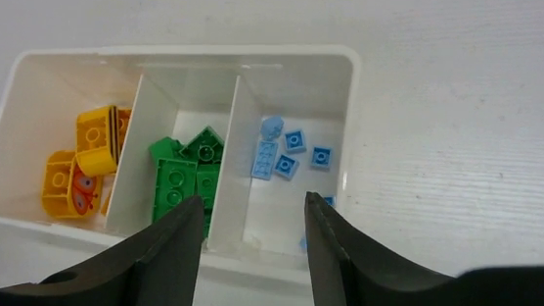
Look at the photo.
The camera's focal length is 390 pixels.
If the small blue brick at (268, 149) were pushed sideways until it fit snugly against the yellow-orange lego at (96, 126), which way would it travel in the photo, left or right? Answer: left
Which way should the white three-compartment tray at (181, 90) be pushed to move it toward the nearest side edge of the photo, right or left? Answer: left
